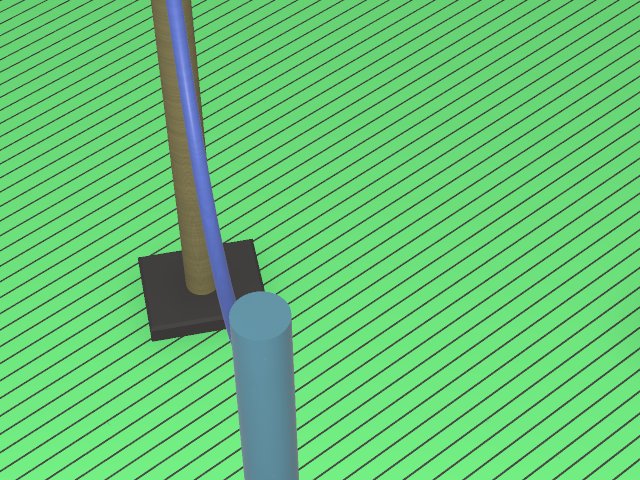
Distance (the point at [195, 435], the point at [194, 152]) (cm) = 22.1
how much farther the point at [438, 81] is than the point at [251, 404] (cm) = 56.7
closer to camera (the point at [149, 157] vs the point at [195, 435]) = point at [195, 435]
